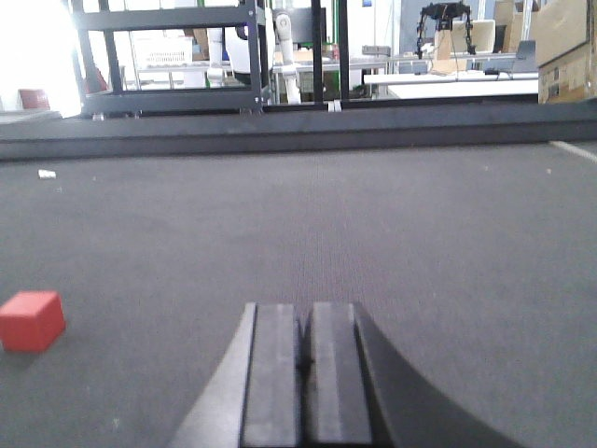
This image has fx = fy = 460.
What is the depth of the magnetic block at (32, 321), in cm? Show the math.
True size ≈ 4.9 cm
Opposite edges: (32, 291), (32, 351)
Size in the image = 351 − 291 = 60 px
Distance = focal length × true size / size in the image = 460 × 4.9 / 60 = 37.6 cm
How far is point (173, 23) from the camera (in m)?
1.608
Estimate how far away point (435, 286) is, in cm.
44.1
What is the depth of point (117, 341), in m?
0.384
